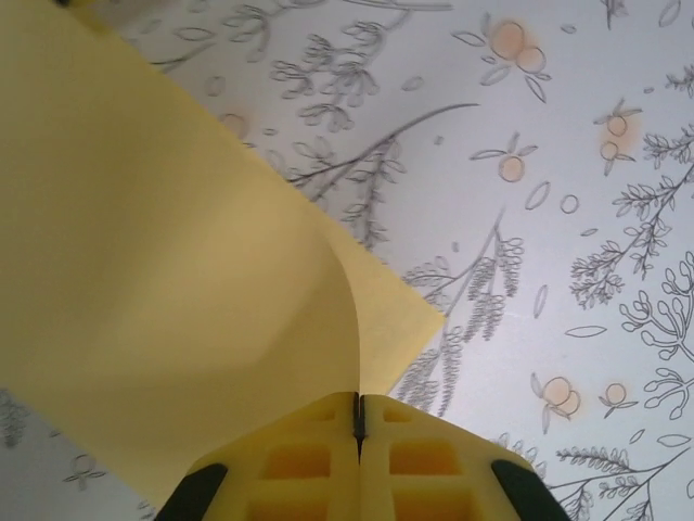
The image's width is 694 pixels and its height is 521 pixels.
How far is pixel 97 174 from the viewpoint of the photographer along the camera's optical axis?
12.4 centimetres

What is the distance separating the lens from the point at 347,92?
133 millimetres

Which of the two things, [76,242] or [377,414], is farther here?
[76,242]

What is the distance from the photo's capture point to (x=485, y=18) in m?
0.137

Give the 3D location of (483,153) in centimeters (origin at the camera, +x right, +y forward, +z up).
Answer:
(4.3, 13.6, 3.5)

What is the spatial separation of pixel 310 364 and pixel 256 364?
16 mm

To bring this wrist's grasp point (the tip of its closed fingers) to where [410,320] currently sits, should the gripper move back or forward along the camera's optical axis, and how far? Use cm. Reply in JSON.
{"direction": "forward", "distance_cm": 3.9}

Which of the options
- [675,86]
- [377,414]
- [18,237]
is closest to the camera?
[377,414]

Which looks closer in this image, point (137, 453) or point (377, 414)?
point (377, 414)

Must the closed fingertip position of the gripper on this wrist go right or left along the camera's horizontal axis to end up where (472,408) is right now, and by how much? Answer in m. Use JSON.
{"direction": "right", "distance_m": 0.037}

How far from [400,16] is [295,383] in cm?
12.0

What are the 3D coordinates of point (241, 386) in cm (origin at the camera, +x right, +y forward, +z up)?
(-3.3, 12.6, -3.8)

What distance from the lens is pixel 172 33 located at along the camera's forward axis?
5.05 inches

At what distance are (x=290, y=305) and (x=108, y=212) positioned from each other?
0.060 metres

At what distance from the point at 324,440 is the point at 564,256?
105 millimetres

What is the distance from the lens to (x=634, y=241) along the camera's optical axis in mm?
140

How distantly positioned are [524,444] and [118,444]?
12.5 centimetres

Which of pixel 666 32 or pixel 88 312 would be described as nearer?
pixel 88 312

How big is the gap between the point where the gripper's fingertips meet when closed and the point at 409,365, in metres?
0.042

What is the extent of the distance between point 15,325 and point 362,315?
0.333 ft

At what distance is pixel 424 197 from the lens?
0.134m

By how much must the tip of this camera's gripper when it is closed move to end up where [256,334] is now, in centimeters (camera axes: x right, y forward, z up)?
(-3.0, 3.3, 1.2)

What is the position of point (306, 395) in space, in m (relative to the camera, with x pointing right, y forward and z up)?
(-0.013, 0.128, -0.041)

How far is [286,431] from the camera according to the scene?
74 millimetres

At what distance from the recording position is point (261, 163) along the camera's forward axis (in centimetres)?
12.9

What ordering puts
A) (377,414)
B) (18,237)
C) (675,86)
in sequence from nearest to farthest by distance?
(377,414)
(18,237)
(675,86)

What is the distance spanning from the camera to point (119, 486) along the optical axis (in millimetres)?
124
